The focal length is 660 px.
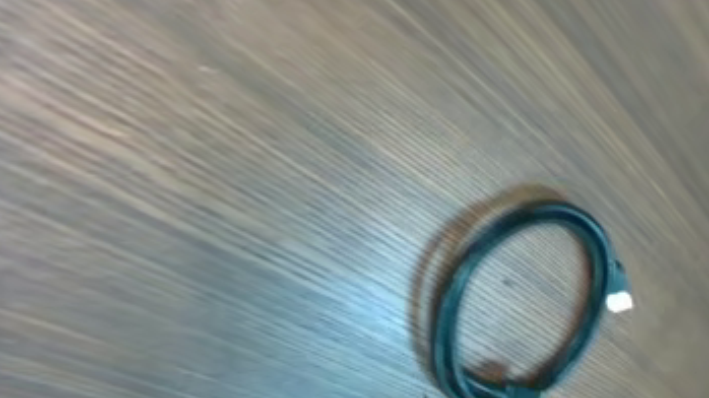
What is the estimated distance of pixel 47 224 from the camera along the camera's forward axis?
0.21m

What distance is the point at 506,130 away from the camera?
29.2 cm

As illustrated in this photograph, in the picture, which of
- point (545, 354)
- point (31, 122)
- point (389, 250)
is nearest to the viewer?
point (31, 122)

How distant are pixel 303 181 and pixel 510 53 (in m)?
0.11

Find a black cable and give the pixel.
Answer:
[452,309]

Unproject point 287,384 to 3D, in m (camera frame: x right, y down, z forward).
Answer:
(-0.026, 0.076, 0.271)

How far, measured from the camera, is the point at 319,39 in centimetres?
23.8

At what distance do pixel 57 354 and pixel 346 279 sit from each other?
0.345 feet

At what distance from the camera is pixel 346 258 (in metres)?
0.27

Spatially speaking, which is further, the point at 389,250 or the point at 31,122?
the point at 389,250

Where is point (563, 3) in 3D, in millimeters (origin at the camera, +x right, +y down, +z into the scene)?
(94, -88, 288)

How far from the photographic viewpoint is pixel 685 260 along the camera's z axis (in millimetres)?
391

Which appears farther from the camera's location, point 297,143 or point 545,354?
point 545,354

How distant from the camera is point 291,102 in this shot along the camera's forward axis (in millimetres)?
240

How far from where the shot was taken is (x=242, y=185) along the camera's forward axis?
0.24 m

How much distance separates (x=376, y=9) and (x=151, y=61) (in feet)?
0.27

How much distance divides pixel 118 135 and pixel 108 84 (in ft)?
0.05

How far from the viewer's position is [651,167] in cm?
34.9
